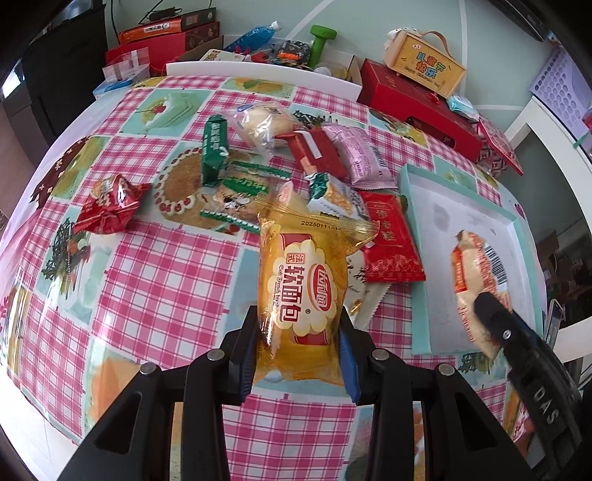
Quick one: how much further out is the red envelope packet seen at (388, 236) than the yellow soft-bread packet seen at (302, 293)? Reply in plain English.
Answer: Depth difference is 10.6 centimetres.
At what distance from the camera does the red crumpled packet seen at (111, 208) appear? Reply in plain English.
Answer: Estimated at 14.4 centimetres.
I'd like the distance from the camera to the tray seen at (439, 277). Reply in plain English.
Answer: I'd estimate 21.7 centimetres.
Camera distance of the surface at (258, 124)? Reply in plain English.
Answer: I'd estimate 20.4 centimetres.
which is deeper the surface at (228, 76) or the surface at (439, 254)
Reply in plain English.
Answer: My answer is the surface at (228, 76).
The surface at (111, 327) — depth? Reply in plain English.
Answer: 14.0 centimetres or so.
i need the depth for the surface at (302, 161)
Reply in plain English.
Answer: It's about 21.8 centimetres away.
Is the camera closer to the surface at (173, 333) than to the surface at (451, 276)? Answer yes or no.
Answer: yes
